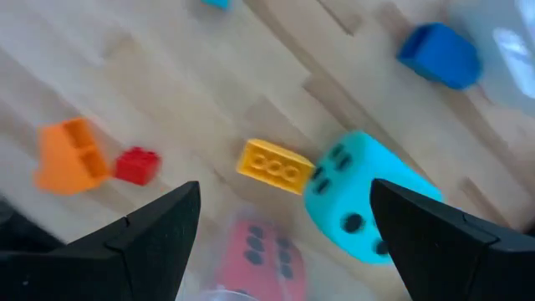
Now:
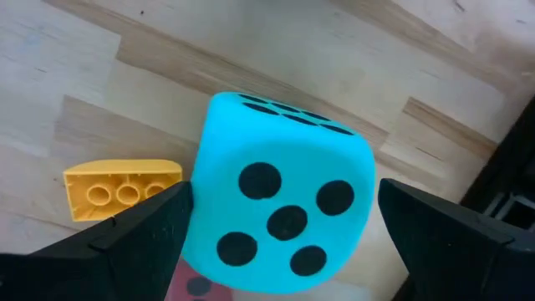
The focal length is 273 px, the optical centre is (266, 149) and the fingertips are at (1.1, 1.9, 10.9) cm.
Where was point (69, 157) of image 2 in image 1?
[244, 130]
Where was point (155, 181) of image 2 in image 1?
[292, 165]
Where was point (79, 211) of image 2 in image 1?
[242, 166]
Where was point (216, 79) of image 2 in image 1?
[352, 119]
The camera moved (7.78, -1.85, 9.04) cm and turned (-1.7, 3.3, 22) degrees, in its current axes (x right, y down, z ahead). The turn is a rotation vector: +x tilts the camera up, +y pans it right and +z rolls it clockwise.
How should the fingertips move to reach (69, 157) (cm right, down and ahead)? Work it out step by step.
Same point in image 1: (244, 130)
Lens distortion: small
Corrected for the turn = (244, 130) rotated by (1.7, -3.3, -22) degrees = (221, 135)
Disparity in x = 221 - 69 = 152 px
Pixels from centre = 221 - 266 = -45 px
Depth = (focal length * move right - pixels from centre * move ahead) / disparity = (273 * 7.78 - (-45) * 9.04) / 152 = (2123.94 - (-406.8)) / 152 = 2530.74 / 152 = 16.6 cm
Right of the camera = (x - centre x) * depth / focal length = (69 - 266) * 16.6 / 273 = -12.0 cm
Down from the camera = (y - centre y) * depth / focal length = (157 - 149) * 16.6 / 273 = 0.5 cm
Offset = (right, down, depth) - fingertips = (-12.0, 0.5, 16.6) - (1.1, 1.9, 10.9) = (-13.1, -1.4, 5.7) cm
Between the fingers? no
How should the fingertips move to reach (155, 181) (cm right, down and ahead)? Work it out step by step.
Same point in image 1: (292, 165)
Lens distortion: small
Corrected for the turn = (292, 165) rotated by (1.7, -3.3, -22) degrees = (279, 149)
Disparity in x = 279 - 155 = 124 px
Pixels from centre = 279 - 266 = 13 px
Depth = (focal length * move right - pixels from centre * move ahead) / disparity = (273 * 7.78 - 13 * 9.04) / 124 = (2123.94 - 117.52) / 124 = 2006.42 / 124 = 16.2 cm
Right of the camera = (x - centre x) * depth / focal length = (155 - 266) * 16.2 / 273 = -6.6 cm
Down from the camera = (y - centre y) * depth / focal length = (181 - 149) * 16.2 / 273 = 1.9 cm
Offset = (right, down, depth) - fingertips = (-6.6, 1.9, 16.2) - (1.1, 1.9, 10.9) = (-7.7, 0.0, 5.3) cm
Between the fingers? no
